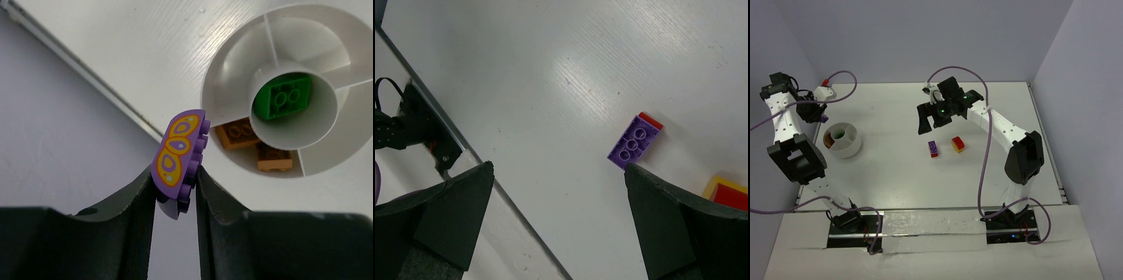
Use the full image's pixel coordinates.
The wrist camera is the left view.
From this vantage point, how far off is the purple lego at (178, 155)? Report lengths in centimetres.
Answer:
approx. 13.2 centimetres
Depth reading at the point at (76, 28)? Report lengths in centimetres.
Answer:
approx. 30.5 centimetres
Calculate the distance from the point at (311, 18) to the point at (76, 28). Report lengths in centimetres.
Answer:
approx. 28.4 centimetres
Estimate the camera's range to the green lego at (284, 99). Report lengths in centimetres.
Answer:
approx. 21.0 centimetres
